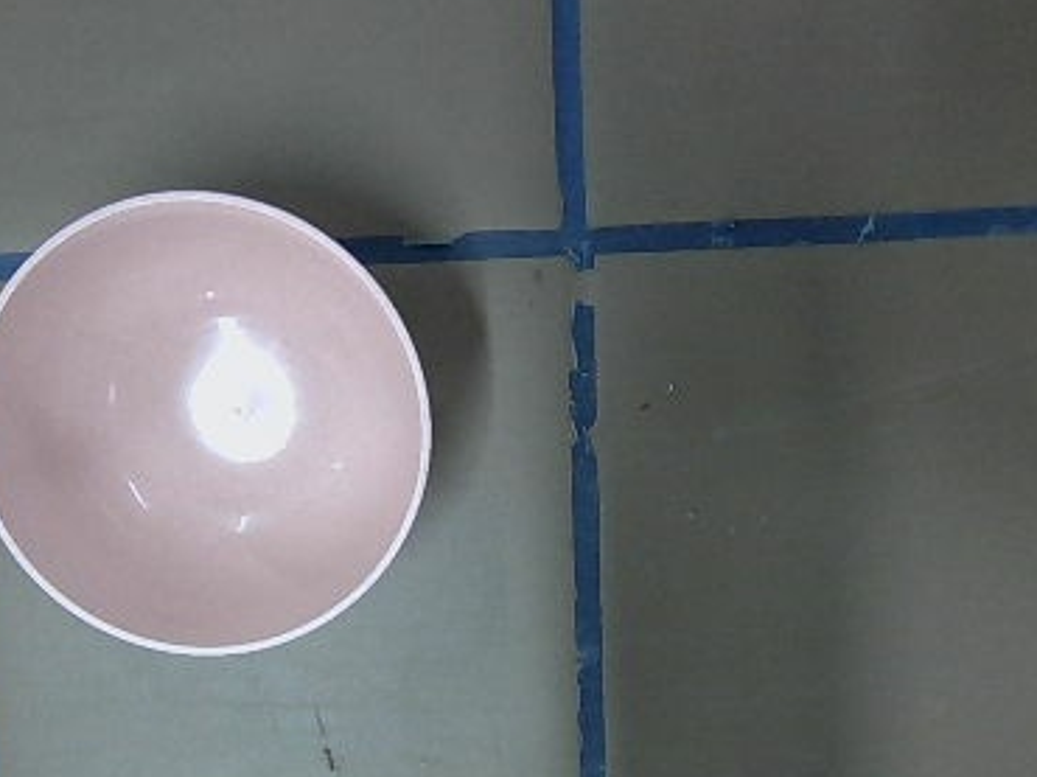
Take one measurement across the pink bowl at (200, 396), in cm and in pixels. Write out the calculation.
Real size ~ 14.8 cm
Edge pixels: (198, 194), (198, 652)
Size in pixels = 652 - 194 = 458 px
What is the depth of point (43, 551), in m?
0.429
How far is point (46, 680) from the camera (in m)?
0.505
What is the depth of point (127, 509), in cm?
47.2
